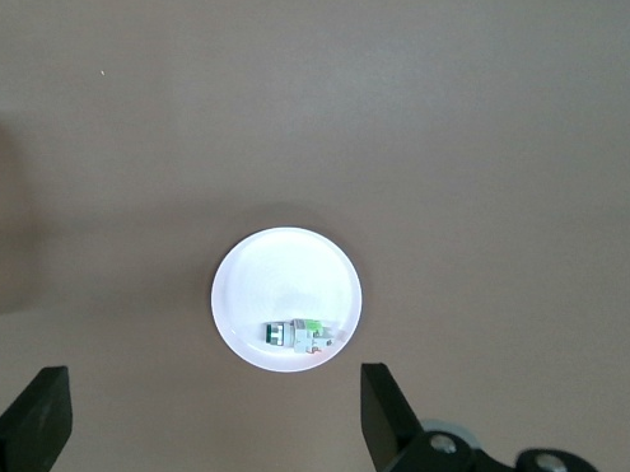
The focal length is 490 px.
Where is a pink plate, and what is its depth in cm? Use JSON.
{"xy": [259, 281], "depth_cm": 61.3}
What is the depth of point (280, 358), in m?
0.62
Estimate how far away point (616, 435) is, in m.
0.63
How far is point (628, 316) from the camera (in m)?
0.61
